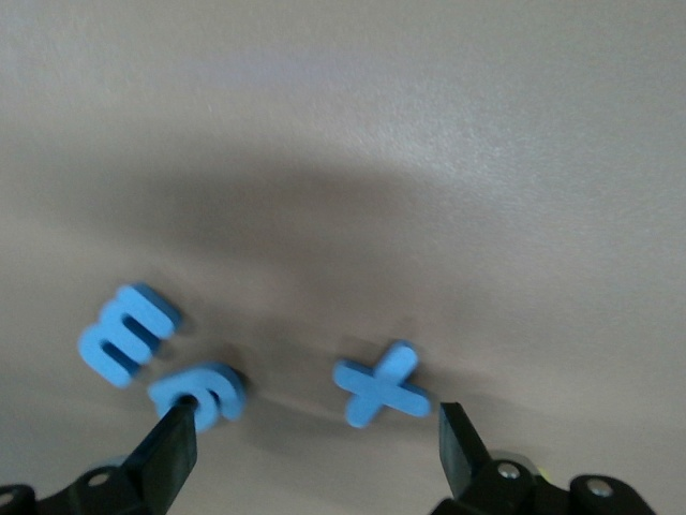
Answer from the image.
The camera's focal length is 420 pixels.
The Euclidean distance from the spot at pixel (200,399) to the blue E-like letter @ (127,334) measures 3.7 cm.
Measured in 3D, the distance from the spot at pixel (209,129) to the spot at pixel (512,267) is 11.8 cm.
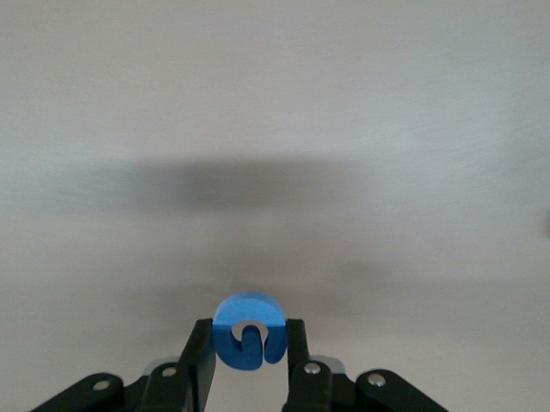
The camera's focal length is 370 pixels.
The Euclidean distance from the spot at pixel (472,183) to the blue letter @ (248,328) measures 13.8 cm.
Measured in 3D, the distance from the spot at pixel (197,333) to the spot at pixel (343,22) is 16.5 cm.
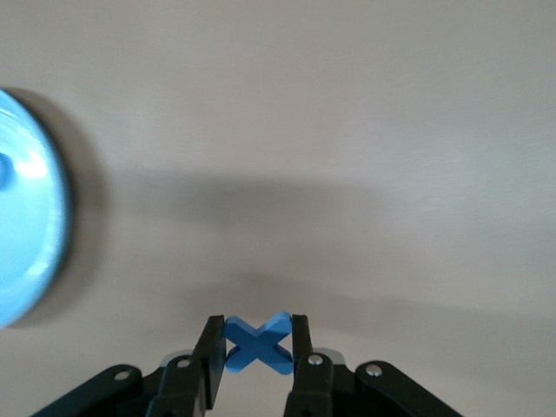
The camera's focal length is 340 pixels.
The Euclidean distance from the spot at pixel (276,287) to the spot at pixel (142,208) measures 11.0 cm.
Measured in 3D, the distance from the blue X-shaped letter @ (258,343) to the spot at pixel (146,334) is 14.0 cm.
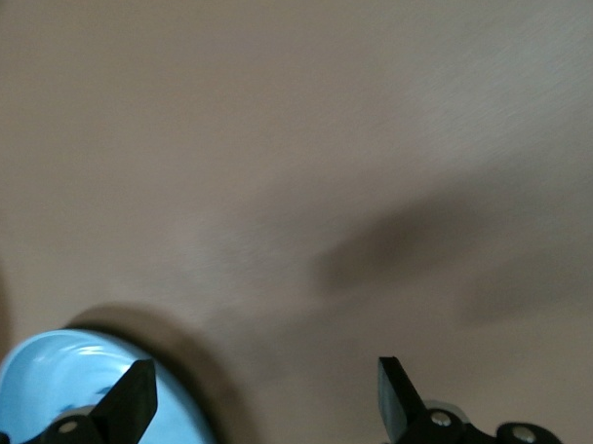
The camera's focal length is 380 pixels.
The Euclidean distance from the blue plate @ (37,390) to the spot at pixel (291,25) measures 29.9 cm.
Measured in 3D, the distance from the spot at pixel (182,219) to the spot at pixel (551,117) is 18.3 cm.
